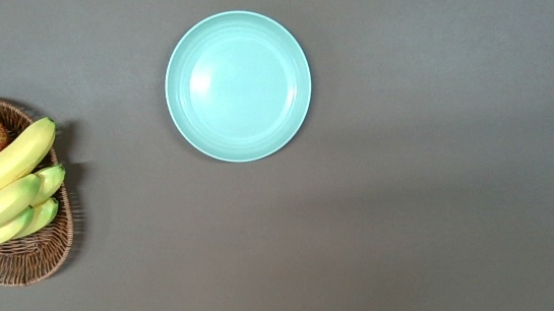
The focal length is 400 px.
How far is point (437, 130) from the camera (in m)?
0.583
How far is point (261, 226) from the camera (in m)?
0.611
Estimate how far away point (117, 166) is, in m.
0.582
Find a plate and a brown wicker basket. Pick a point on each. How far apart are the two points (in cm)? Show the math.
Plate: pixel (237, 72), depth: about 55.1 cm
Brown wicker basket: pixel (22, 261), depth: about 59.8 cm
Gap in the image plane: about 42.7 cm
Depth gap = 59.8 - 55.1 = 4.7 cm
Straight-line distance = sqrt(gap in the image plane^2 + depth gap^2) = sqrt(42.7^2 + 4.7^2) = 43.0 cm
